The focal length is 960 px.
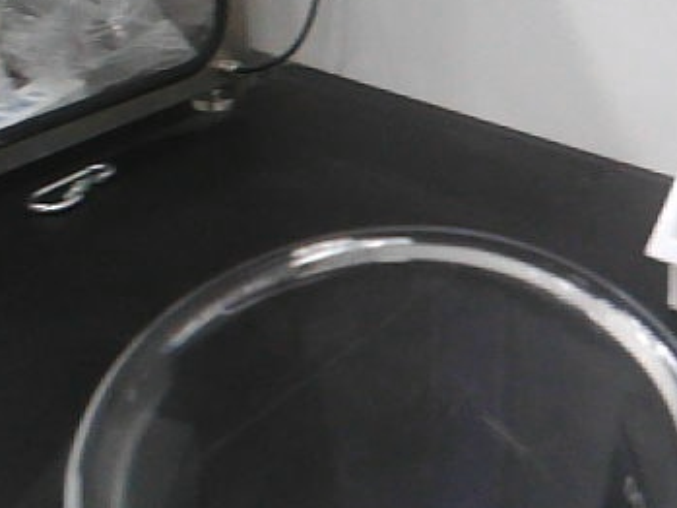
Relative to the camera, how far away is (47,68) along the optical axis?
94.2 centimetres

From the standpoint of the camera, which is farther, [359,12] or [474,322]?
[359,12]

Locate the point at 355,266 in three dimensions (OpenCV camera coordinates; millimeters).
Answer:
(2, 2, 116)

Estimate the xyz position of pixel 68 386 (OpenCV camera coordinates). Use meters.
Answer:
(-0.181, 0.089, 0.667)

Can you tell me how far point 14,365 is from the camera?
690 mm

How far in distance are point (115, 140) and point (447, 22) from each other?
367 mm

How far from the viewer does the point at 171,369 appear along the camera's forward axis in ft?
0.347

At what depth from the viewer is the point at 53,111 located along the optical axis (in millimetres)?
914

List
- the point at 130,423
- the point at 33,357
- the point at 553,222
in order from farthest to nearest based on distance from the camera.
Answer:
the point at 553,222 → the point at 33,357 → the point at 130,423

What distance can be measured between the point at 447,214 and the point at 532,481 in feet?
2.419

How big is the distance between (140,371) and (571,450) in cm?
5.0

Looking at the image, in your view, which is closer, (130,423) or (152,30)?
(130,423)

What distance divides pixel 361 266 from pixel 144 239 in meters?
0.741

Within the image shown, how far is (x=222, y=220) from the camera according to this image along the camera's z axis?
860mm

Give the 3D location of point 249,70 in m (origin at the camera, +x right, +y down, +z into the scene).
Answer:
(-0.099, -0.204, 1.072)

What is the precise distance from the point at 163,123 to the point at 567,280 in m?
0.962

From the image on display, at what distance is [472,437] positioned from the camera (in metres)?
0.119

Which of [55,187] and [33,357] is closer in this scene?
[33,357]

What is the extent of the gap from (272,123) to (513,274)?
0.944 m

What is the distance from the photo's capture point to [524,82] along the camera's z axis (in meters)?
0.982

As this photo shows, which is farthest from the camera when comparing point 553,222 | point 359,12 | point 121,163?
point 359,12

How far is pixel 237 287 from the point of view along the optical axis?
0.113 meters

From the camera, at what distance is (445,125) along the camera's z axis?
102.1 cm
